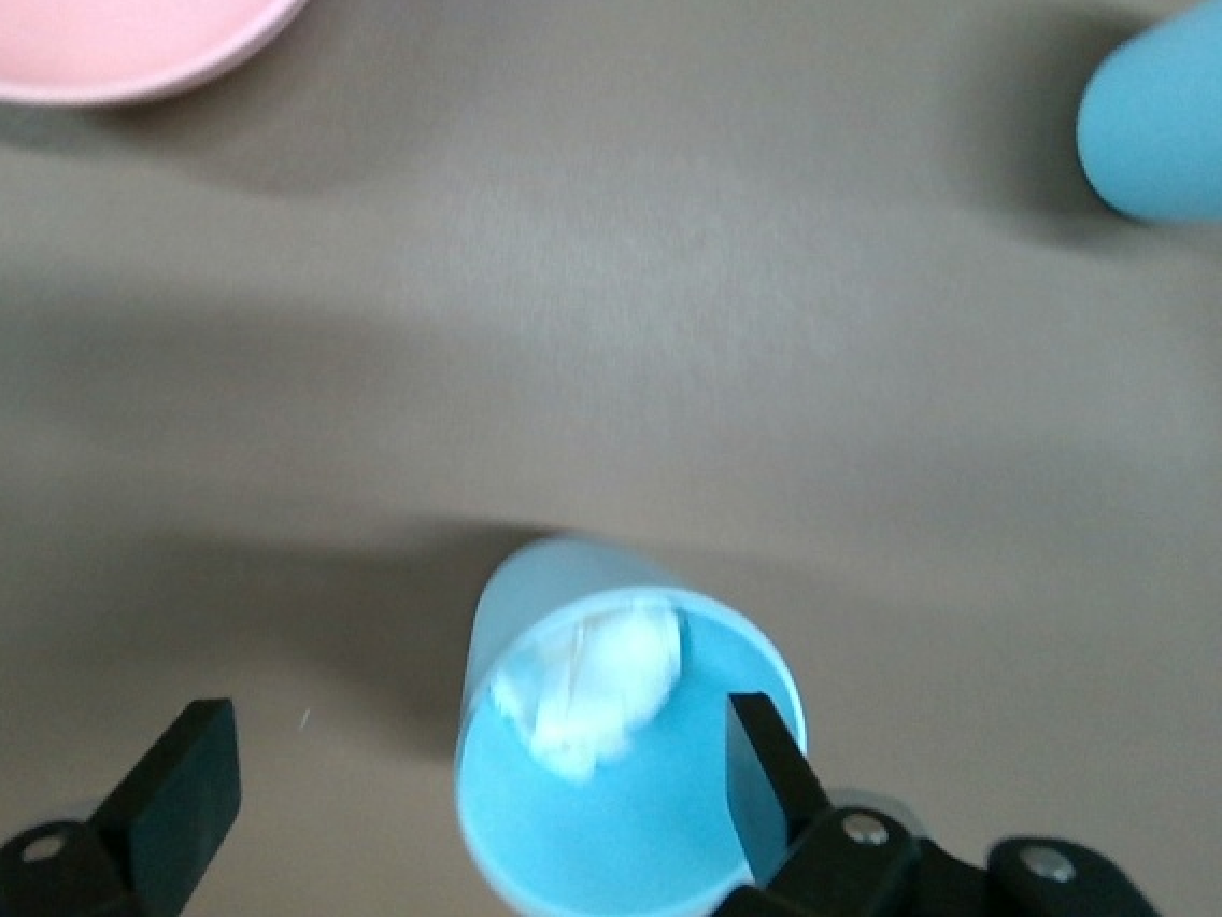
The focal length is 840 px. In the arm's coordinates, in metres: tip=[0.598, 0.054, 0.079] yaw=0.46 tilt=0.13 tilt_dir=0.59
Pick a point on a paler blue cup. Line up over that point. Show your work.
Paler blue cup: pixel (1152, 100)
Going straight down, the gripper lands at: (477, 664)
Gap right in the picture: about 0.184 m
Gap up in the picture: about 0.133 m
Picture right, in the arm's axes = (cos(yaw), sin(yaw)) = (cos(0.46), sin(0.46)) = (0.896, 0.444)
Picture up, in the arm's axes = (-sin(yaw), cos(yaw)) = (-0.444, 0.896)
Move = gap right * picture right + gap up * picture up = 0.184 * (0.896, 0.444) + 0.133 * (-0.444, 0.896) = (0.106, 0.201) m
Target = tip + move = (0.598, 0.054) + (0.106, 0.201) = (0.704, 0.255) m
Distance to move = sqrt(0.106^2 + 0.201^2) = 0.227 m
Lined up already (within 0.02 m)? 0.227 >= 0.02, so no
